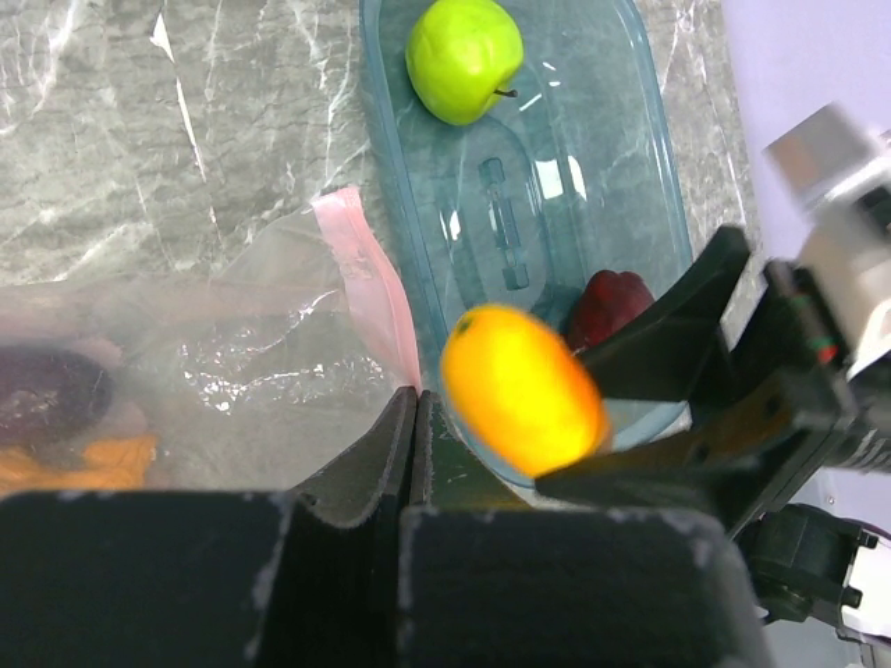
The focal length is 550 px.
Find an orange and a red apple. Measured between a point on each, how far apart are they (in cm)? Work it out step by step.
Orange: pixel (524, 395), depth ~ 21.6 cm
Red apple: pixel (614, 298), depth ~ 42.6 cm
Offset in the image plane ~ 11.5 cm
Depth offset = 42.6 - 21.6 = 21.0 cm
Straight-line distance = sqrt(offset in the image plane**2 + depth offset**2) = sqrt(11.5**2 + 21.0**2) = 23.9 cm
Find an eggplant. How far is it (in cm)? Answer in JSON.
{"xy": [57, 393], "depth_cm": 26.9}
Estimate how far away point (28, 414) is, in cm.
25.8
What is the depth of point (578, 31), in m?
0.492
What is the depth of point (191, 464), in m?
0.307
